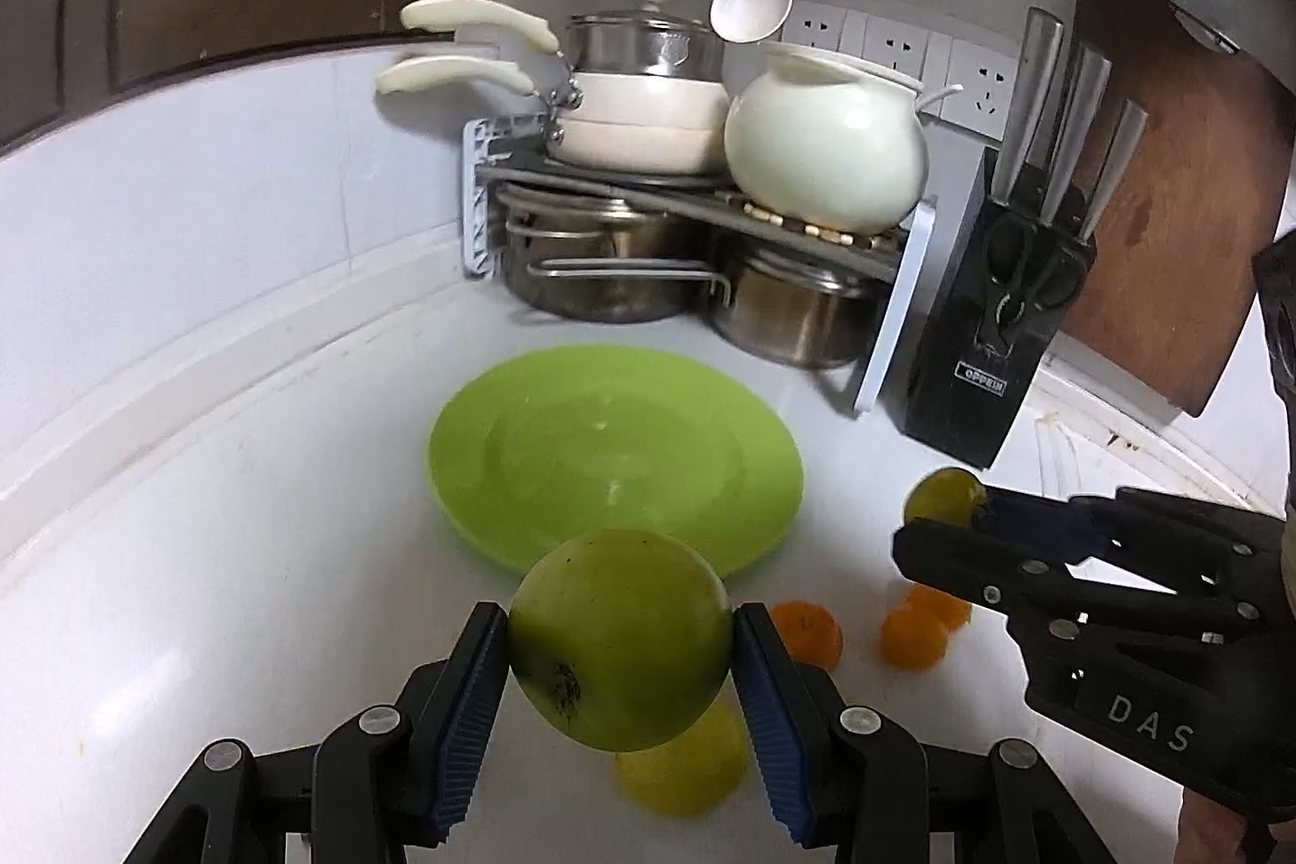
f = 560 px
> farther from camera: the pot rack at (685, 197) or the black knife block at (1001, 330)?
The pot rack is farther.
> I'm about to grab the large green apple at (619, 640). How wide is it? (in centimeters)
4.4 cm or so.
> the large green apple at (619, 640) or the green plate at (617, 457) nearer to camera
The closer one is the large green apple.
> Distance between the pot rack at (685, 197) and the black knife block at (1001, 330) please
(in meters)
About 0.252 m, straight-line.
